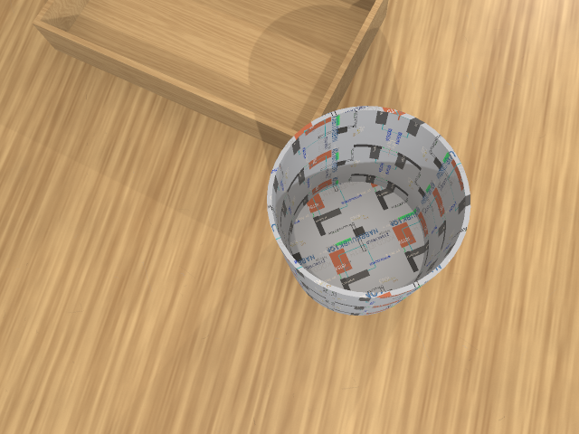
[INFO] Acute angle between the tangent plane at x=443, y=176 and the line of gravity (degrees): 0
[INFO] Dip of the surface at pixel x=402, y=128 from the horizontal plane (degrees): 90
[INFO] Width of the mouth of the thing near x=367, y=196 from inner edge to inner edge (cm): 12.3
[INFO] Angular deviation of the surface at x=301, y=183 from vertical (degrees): 1
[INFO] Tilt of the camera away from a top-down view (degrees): 17
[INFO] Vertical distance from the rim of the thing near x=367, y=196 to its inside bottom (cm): 13.6
